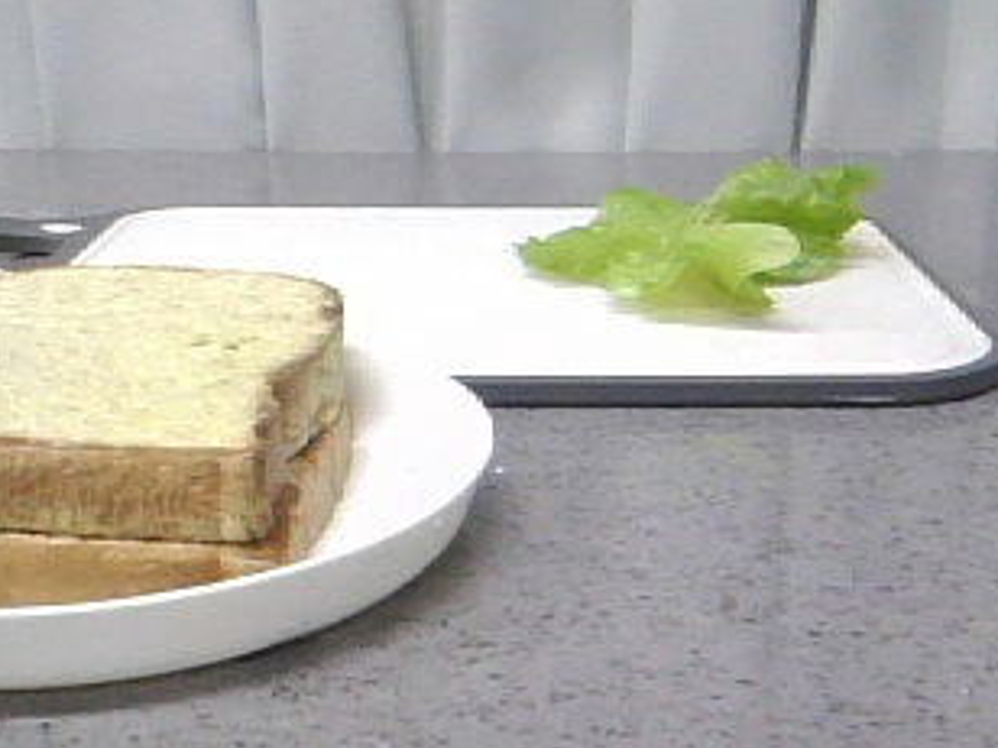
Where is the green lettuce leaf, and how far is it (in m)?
(772, 215), 0.553 m
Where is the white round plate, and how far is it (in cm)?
(419, 451), 39.8 cm
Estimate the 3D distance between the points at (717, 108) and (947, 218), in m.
0.143
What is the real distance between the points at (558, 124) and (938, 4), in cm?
20.7
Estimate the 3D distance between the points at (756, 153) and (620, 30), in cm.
9.7
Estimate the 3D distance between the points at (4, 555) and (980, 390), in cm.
27.8
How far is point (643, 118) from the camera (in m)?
0.840
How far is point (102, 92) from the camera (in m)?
0.831
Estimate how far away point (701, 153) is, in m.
0.844
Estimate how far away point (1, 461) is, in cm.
30.0
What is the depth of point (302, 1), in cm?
80.8
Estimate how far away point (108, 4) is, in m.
0.812
